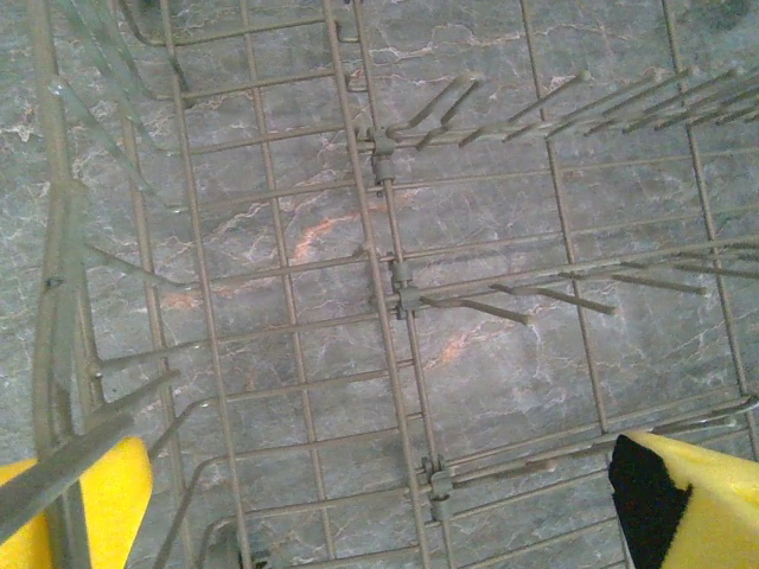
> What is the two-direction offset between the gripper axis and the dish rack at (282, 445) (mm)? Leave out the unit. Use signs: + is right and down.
-56, 127
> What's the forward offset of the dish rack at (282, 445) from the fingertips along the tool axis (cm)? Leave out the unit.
13.1
